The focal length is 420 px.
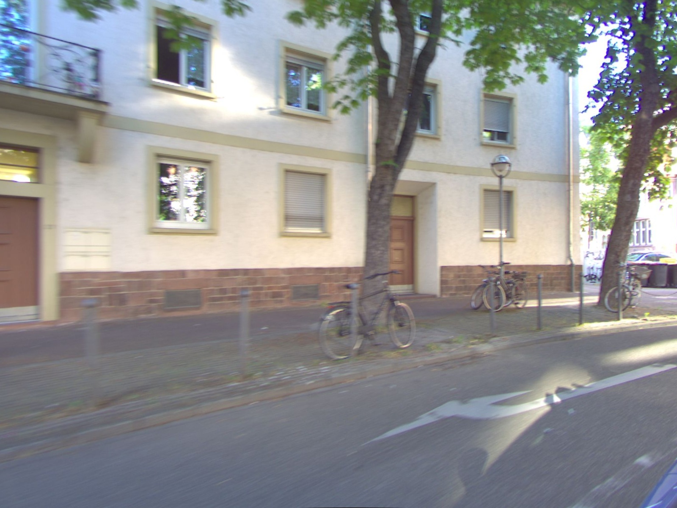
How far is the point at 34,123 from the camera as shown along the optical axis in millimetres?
7886

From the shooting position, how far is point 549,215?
14.2 meters

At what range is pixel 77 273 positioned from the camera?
323 inches

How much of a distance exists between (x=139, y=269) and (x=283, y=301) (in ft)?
10.9

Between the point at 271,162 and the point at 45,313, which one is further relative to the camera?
the point at 271,162

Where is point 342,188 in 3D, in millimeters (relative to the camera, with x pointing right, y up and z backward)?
(126, 1722, -11424)

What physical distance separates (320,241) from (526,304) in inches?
218

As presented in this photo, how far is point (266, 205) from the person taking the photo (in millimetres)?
10404

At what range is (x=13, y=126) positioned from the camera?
7689 millimetres

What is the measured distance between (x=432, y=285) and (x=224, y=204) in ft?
21.8

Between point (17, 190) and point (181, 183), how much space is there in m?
2.90

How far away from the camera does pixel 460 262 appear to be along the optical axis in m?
13.1

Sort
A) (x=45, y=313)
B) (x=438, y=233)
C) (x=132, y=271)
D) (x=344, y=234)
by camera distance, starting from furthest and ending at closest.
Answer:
1. (x=438, y=233)
2. (x=344, y=234)
3. (x=132, y=271)
4. (x=45, y=313)

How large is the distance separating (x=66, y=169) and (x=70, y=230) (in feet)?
3.65

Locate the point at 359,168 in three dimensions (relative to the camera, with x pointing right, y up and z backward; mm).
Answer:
(600, 2290, -11628)

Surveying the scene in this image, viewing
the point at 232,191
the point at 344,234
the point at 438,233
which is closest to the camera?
the point at 232,191

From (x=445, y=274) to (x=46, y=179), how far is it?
33.3 ft

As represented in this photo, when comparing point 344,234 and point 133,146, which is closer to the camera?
point 133,146

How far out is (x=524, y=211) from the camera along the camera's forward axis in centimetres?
1391

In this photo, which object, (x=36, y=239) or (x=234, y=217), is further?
(x=234, y=217)

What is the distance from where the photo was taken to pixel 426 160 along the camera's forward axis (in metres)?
12.6

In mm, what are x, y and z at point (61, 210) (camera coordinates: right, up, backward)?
(-5216, 797, -8136)

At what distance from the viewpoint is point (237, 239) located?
1003cm
